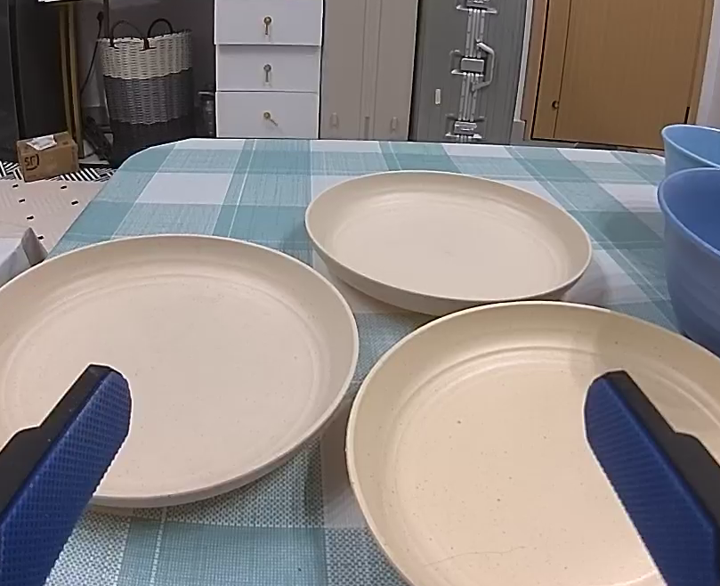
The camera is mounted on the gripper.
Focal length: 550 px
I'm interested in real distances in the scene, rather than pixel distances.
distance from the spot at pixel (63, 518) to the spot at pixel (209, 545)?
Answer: 149mm
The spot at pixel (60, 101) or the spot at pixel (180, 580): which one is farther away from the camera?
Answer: the spot at pixel (60, 101)
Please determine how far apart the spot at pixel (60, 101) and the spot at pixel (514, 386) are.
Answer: 2474mm
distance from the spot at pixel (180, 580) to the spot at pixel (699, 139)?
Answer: 622mm
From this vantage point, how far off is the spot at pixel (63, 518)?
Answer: 82mm
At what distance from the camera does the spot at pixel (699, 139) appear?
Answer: 510mm
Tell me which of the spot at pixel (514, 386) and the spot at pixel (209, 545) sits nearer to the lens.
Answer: the spot at pixel (209, 545)
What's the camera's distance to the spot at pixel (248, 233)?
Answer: 469mm
